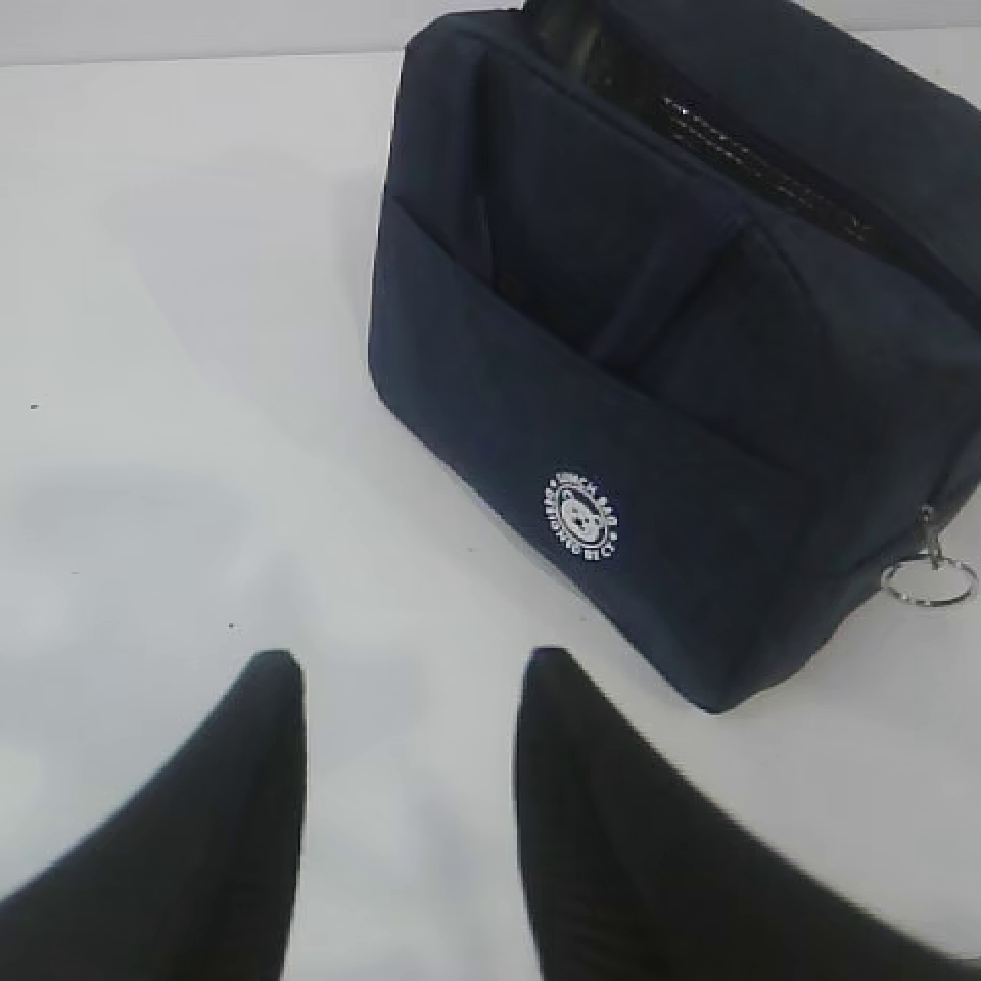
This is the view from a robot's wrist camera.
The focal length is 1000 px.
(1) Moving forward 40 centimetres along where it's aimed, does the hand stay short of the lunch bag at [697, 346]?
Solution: Nope.
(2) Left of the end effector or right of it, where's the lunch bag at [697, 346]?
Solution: Right.
